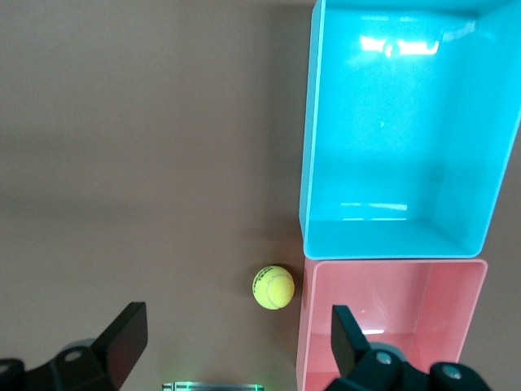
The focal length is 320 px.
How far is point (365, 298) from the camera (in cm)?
55.4
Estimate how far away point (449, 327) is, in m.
0.495
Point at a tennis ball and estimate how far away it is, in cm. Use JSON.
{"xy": [273, 285], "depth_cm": 48.8}
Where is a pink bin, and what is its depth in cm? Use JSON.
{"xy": [413, 305], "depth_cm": 56.4}
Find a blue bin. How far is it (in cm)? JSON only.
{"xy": [415, 81], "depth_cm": 43.9}
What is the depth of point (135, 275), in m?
0.518
